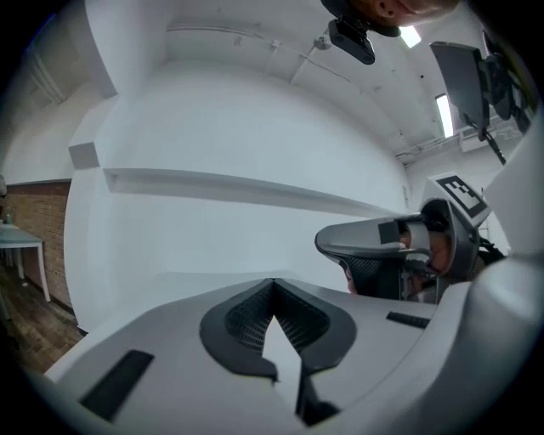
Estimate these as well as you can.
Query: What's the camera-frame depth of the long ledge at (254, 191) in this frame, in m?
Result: 0.565 meters.
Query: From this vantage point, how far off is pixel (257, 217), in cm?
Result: 56.8 centimeters.
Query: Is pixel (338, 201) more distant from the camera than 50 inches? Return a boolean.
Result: False
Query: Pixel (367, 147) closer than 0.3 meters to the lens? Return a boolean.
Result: False
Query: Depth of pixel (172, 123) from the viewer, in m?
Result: 0.405 meters.
